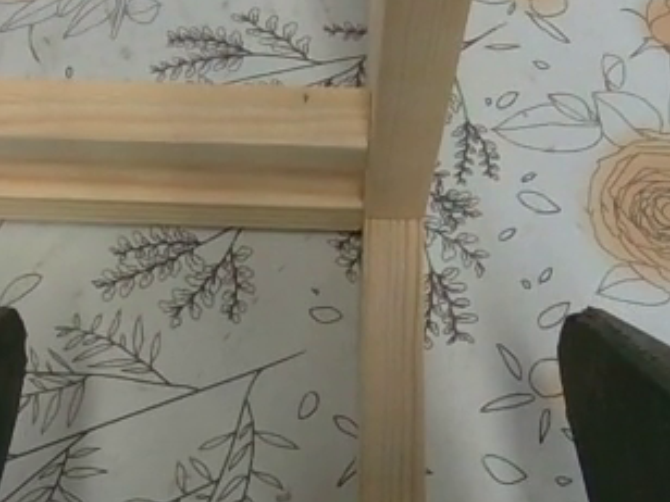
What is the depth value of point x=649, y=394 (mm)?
115 mm.

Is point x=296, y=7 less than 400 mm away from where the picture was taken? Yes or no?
Yes.

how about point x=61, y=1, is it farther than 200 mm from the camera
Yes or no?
Yes.

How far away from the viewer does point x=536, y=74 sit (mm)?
234 mm.

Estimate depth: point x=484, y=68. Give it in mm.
235 mm.

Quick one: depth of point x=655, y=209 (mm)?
218 mm.

